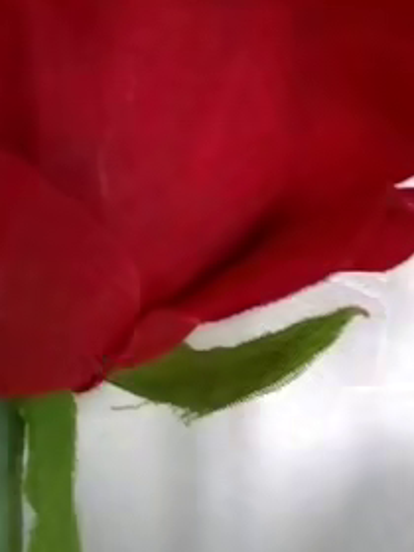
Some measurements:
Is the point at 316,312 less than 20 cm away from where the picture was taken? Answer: yes
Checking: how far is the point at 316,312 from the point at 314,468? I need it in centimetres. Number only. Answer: 2.3
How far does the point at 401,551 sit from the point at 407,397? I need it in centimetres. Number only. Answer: 2.4
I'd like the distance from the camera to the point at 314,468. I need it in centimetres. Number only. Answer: 12.4
